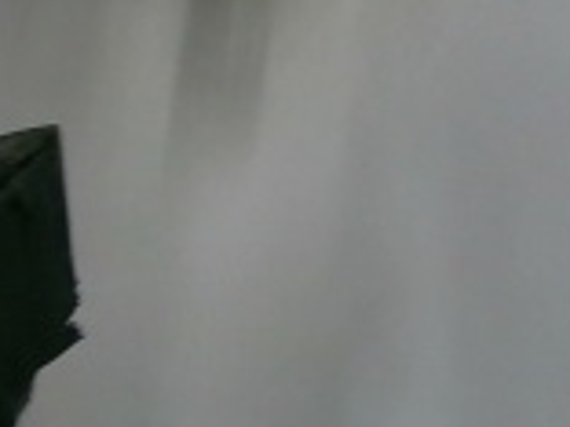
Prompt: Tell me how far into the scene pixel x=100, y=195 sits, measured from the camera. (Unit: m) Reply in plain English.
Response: The distance between the lens and pixel x=100, y=195 is 0.249 m.

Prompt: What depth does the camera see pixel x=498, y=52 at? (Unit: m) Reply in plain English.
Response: Pixel x=498, y=52 has a depth from the camera of 0.259 m.

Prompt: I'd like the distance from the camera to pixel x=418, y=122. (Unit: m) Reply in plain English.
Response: Looking through the camera, pixel x=418, y=122 is about 0.252 m away.

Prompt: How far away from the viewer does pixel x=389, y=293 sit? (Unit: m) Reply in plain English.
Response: The distance between the lens and pixel x=389, y=293 is 0.235 m.

